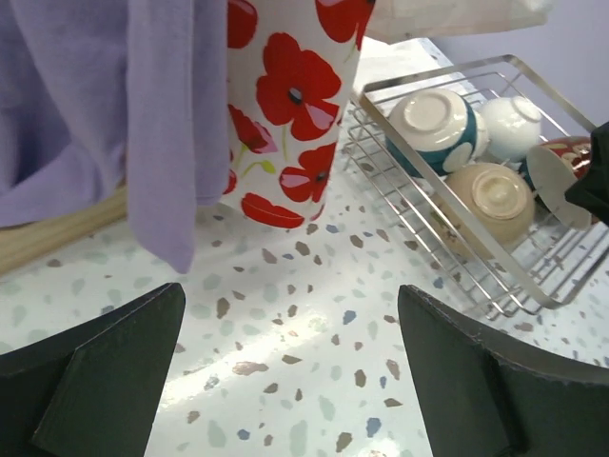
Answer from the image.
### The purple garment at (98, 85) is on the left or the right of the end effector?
Left.

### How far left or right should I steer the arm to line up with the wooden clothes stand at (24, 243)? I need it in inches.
Left by 8.5 in.

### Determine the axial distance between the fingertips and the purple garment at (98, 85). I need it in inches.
4.1 in.

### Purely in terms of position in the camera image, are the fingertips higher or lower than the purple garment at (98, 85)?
Lower.

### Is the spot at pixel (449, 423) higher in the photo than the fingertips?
No.

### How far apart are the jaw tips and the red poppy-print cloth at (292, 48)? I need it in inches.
5.5 in.

